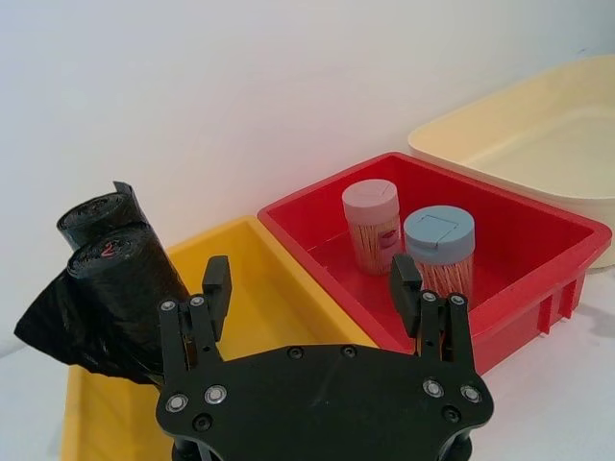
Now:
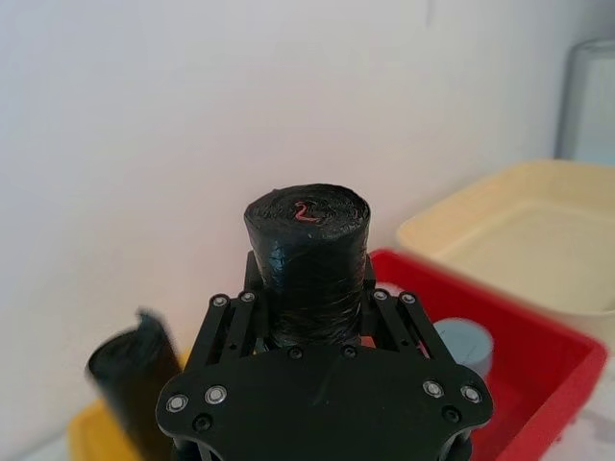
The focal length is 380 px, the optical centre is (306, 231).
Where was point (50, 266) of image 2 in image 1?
[35, 201]
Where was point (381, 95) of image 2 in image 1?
[353, 15]
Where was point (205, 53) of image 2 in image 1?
out of view
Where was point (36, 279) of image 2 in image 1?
[25, 213]
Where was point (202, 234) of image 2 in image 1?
[175, 168]
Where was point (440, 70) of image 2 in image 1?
out of view
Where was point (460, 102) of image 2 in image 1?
[451, 18]
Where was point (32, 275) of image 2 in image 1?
[20, 209]
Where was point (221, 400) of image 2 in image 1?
on the gripper
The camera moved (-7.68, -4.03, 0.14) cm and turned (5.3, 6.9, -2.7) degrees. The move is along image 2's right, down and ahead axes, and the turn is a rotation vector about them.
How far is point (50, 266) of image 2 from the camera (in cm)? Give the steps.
Match in image 1: (35, 201)
Lens distortion: small
Corrected for the turn = (35, 201) rotated by (-5.3, -6.9, 2.7) degrees = (-38, 220)
Parallax in x = -38 − 50 = -88 px
Pixels from centre = -38 − 306 = -344 px
Depth = (focal length × move right − pixels from centre × move ahead) / parallax = (380 × (-7.68) − (-344) × 0.14) / (-88) = (-2918.4 − (-48.16)) / (-88) = -2870.24 / (-88) = 32.6 cm
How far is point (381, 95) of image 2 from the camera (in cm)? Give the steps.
Match in image 1: (353, 15)
Lens distortion: small
Corrected for the turn = (353, 15) rotated by (-5.3, -6.9, 2.7) degrees = (315, 62)
Parallax in x = 315 − 381 = -66 px
Pixels from centre = 315 − 306 = 9 px
Depth = (focal length × move right − pixels from centre × move ahead) / parallax = (380 × (-7.68) − 9 × 0.14) / (-66) = (-2918.4 − 1.26) / (-66) = -2919.66 / (-66) = 44.2 cm
